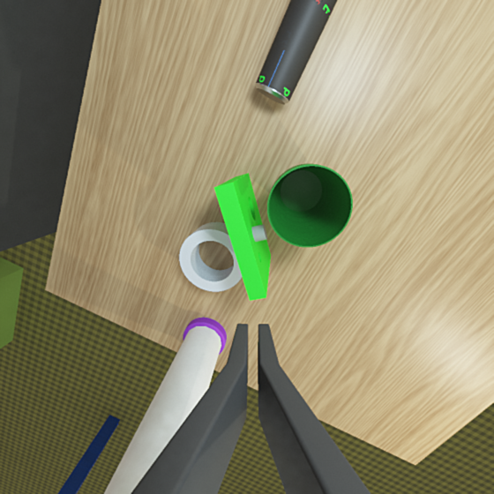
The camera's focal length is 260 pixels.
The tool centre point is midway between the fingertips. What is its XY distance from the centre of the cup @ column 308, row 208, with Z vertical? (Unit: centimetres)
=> ~4.8 cm
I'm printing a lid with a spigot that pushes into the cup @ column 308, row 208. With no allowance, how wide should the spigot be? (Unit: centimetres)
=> ~9.3 cm
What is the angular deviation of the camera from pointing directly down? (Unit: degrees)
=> ~21°
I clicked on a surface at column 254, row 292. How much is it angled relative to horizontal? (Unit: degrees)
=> ~0°
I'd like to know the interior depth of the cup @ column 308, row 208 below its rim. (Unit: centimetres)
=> ~13.9 cm
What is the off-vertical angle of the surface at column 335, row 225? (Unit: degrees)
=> ~1°
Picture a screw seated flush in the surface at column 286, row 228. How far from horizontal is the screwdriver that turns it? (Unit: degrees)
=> ~3°
